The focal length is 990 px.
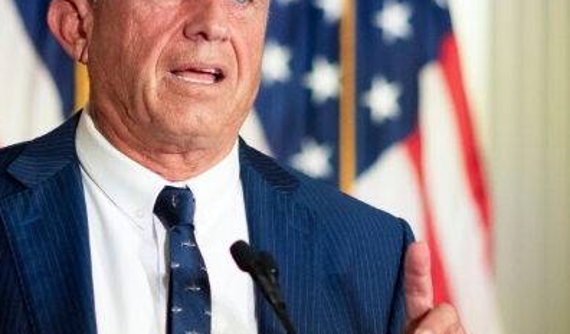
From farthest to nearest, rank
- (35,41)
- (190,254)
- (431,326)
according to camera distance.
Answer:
1. (35,41)
2. (190,254)
3. (431,326)

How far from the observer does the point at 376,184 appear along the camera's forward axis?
11.2 feet

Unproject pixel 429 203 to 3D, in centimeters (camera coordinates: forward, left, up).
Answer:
(345, -50, -13)

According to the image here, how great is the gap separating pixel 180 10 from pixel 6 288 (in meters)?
0.56

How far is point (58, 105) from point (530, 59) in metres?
1.70

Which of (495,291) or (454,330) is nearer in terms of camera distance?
(454,330)

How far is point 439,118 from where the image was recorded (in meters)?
3.46

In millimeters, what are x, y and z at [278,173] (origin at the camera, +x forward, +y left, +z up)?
(1941, 13, -13)

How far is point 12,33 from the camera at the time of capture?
307 centimetres

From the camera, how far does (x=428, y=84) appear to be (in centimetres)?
345

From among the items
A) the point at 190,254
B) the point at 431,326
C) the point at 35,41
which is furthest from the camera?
the point at 35,41

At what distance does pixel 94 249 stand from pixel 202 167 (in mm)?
252

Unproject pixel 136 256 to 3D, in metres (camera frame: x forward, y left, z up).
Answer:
(1.68, 0.25, -0.15)

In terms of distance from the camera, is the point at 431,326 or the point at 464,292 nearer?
the point at 431,326

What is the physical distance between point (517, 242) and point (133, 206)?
2.18 metres

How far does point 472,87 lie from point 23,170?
221 cm

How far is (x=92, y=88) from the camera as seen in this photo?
1.83 metres

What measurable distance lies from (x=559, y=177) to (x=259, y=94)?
3.83 ft

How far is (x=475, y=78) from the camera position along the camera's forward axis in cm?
358

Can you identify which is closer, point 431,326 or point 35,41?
point 431,326

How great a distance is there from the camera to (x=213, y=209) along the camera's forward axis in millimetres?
1775

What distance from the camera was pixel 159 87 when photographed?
1.70 meters

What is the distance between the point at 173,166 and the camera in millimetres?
1768
